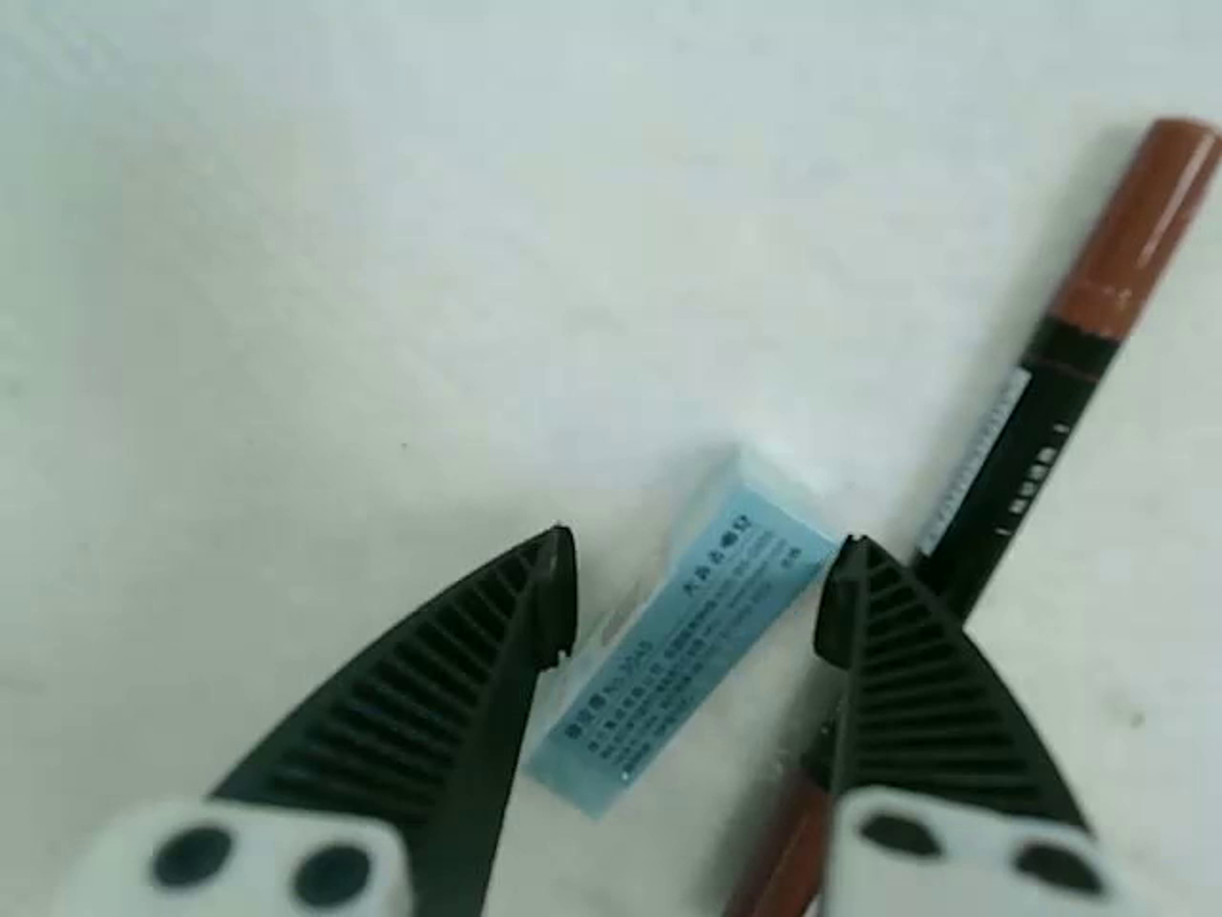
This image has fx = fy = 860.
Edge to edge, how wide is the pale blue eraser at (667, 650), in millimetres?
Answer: 19 millimetres.
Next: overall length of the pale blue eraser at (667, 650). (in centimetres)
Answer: 6.5 centimetres.
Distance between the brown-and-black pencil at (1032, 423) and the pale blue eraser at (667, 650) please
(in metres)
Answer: 0.063 metres.
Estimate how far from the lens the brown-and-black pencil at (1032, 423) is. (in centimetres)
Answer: 12.0 centimetres.
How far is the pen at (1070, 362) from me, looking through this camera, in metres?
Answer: 0.116 metres.
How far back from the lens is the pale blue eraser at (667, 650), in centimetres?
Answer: 13.4 centimetres.
